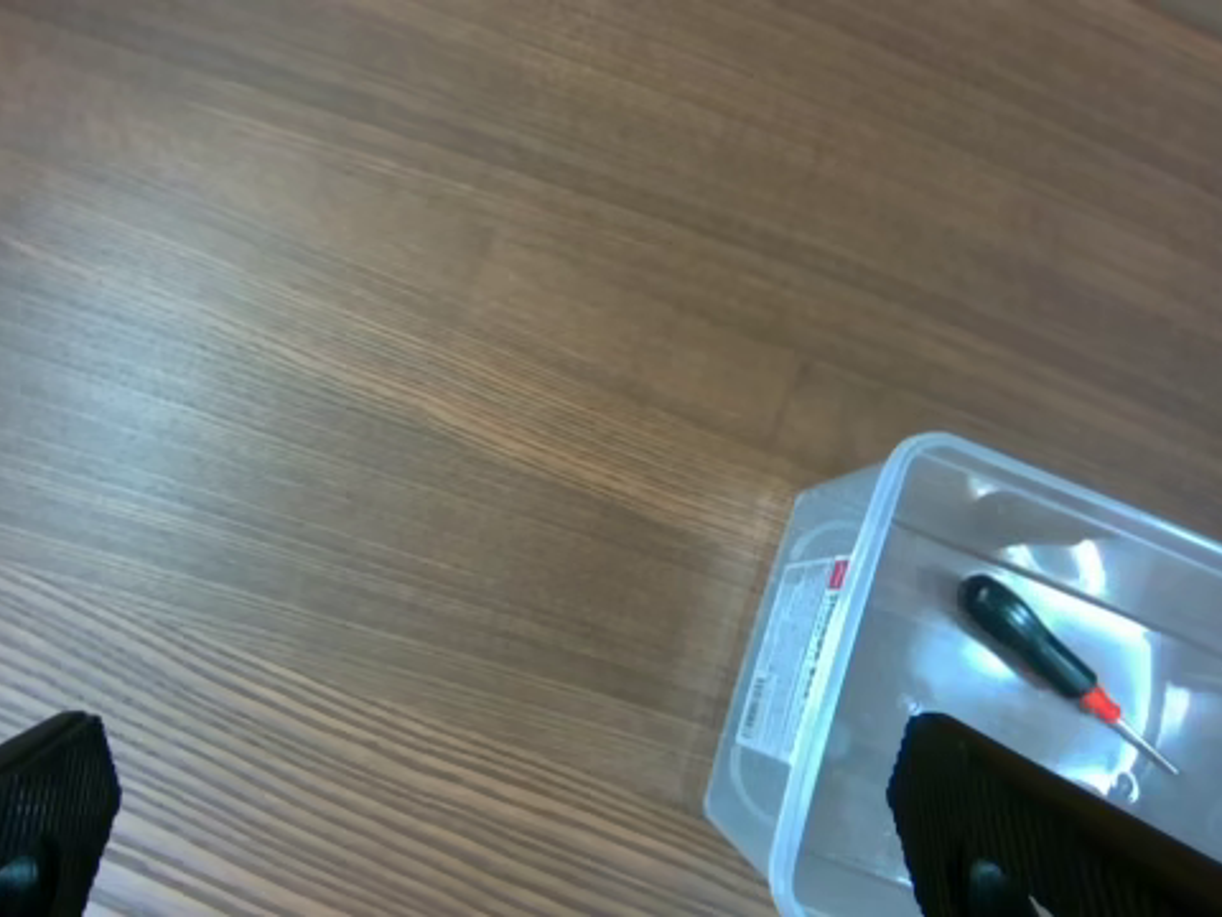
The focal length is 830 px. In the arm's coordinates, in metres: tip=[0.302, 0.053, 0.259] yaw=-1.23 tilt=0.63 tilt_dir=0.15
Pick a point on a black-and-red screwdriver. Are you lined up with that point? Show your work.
Black-and-red screwdriver: pixel (994, 602)
Spot straight below the gripper: (424, 635)
Gap right in the picture ≈ 0.264 m
Gap up in the picture ≈ 0.016 m
Picture right, in the arm's axes = (cos(yaw), sin(yaw)) = (cos(-1.23), sin(-1.23)) = (0.334, -0.942)
Picture up, in the arm's axes = (-sin(yaw), cos(yaw)) = (0.942, 0.334)
Move = gap right × picture right + gap up × picture up = 0.264 × (0.334, -0.942) + 0.016 × (0.942, 0.334) = (0.103, -0.243) m
Target = tip + move = (0.302, 0.053) + (0.103, -0.243) = (0.405, -0.190) m
Distance to move = √(0.103² + (-0.243)²) = 0.264 m
Lined up (within 0.02 m)? 0.264 ≥ 0.02, so no
